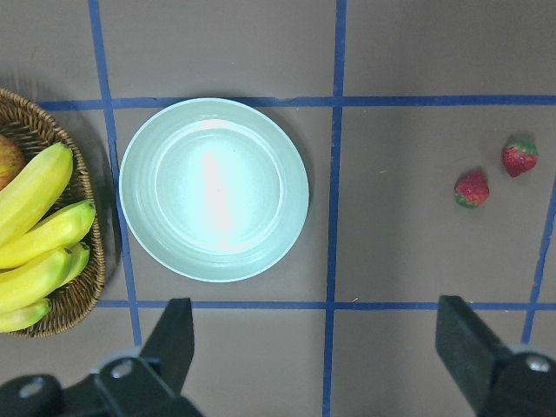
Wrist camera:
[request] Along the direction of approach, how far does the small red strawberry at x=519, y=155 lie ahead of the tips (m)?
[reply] 0.262 metres.
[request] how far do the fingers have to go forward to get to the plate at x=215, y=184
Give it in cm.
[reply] 28.1 centimetres.
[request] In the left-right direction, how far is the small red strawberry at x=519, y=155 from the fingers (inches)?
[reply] 8.5 inches right.
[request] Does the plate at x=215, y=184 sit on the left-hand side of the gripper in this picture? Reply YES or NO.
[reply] YES.
